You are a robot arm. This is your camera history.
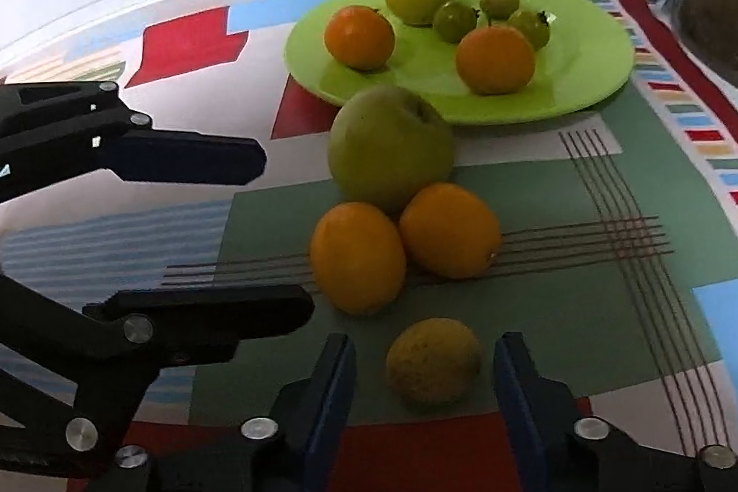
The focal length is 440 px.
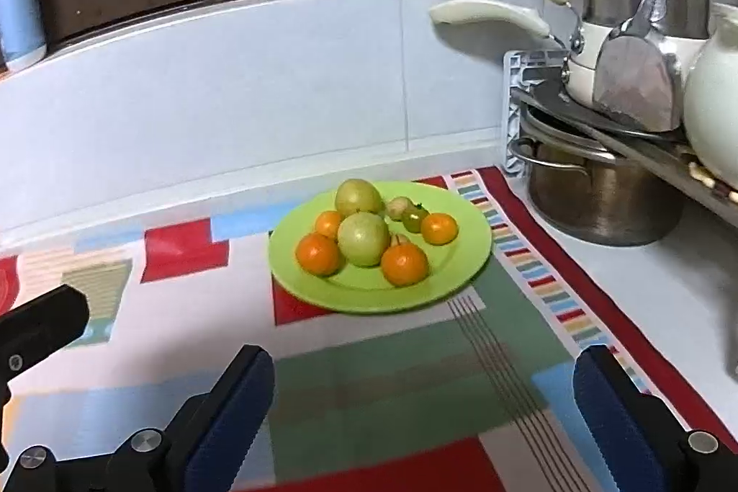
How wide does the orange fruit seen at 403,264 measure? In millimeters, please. 40
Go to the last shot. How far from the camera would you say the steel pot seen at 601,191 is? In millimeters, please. 410
